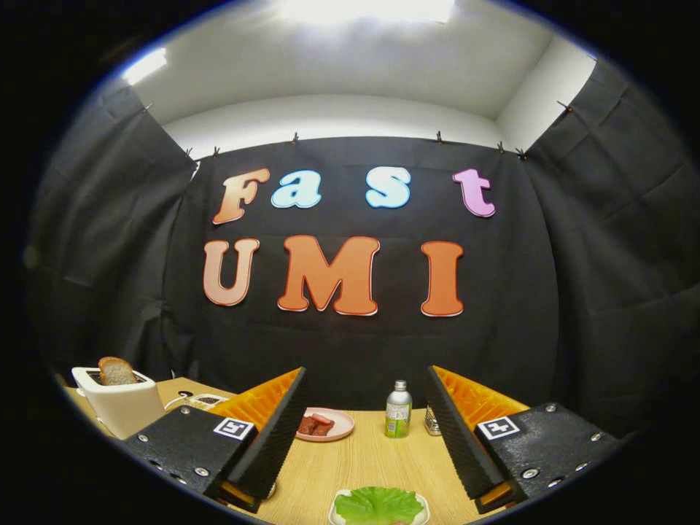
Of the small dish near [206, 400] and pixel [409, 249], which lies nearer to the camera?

small dish near [206, 400]

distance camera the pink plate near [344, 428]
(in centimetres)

47.2

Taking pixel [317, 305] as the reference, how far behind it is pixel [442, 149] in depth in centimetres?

14.8

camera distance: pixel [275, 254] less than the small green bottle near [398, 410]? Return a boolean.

False

